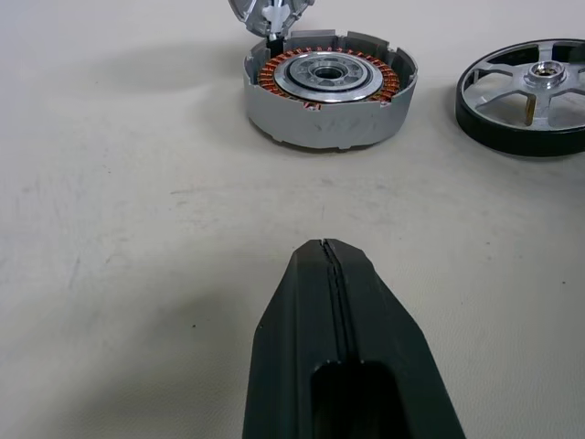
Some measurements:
deeper of the spot at [406, 241] and the spot at [491, 129]: spot at [491, 129]
range to the housing at [329, 86] (cm): 18.8
the spot at [327, 196] distance to camera (cm): 16.6
deeper object, the spot at [552, 85] vs the spot at [291, 267]: spot at [552, 85]
the spot at [312, 116] depth estimate (cm): 17.3
the spot at [6, 254] depth (from camera) (cm): 14.3
